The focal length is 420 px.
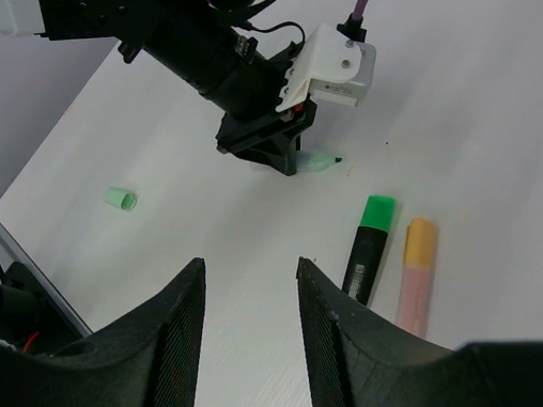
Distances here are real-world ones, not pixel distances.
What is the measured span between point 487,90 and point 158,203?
1.242 feet

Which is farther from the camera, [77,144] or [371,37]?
[77,144]

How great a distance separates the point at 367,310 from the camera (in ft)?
0.324

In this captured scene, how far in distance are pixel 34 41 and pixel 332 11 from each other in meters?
0.492

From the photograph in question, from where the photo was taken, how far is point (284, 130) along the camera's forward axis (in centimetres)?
34.7

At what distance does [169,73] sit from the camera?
24.41 inches

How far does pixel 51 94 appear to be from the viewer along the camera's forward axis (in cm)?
73.1

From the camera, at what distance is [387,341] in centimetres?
7.8

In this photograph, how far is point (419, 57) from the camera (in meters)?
0.448

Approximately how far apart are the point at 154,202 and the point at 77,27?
0.926 ft

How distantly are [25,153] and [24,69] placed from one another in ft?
0.482

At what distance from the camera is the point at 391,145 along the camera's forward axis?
41.7 centimetres

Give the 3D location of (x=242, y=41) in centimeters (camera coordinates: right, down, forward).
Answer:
(-2.3, -12.7, 32.7)

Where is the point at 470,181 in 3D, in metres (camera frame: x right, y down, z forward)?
(0.174, -0.019, 0.370)

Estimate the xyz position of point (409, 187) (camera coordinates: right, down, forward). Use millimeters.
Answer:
(128, -15, 391)

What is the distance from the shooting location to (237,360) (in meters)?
0.389

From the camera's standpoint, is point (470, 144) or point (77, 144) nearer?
point (470, 144)

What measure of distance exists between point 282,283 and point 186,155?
22.4 centimetres

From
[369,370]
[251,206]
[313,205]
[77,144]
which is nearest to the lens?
[369,370]

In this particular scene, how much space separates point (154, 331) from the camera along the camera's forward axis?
8.3cm

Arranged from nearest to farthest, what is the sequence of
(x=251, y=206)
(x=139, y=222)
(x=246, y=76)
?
(x=246, y=76), (x=251, y=206), (x=139, y=222)

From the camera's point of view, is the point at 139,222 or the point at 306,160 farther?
the point at 139,222

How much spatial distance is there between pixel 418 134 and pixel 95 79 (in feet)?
1.800
